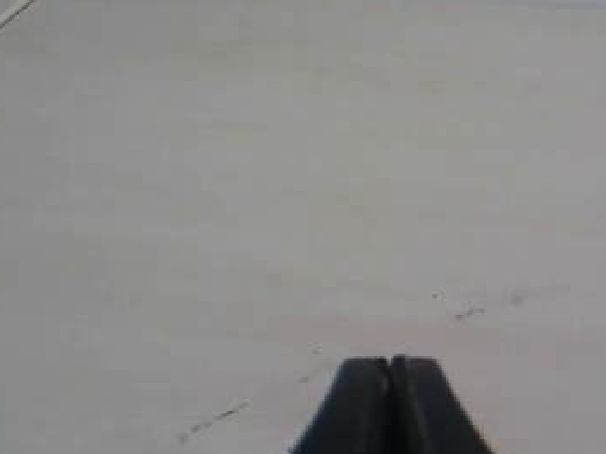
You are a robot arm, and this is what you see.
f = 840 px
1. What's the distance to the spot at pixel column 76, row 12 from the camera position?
approximately 666 mm
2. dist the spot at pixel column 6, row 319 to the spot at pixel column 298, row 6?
approximately 363 mm
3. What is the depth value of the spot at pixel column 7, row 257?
approximately 431 mm
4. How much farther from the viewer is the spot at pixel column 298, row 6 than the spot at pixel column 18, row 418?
approximately 311 mm
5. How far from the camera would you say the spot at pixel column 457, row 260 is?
approximately 408 mm
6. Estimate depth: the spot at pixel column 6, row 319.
approximately 397 mm
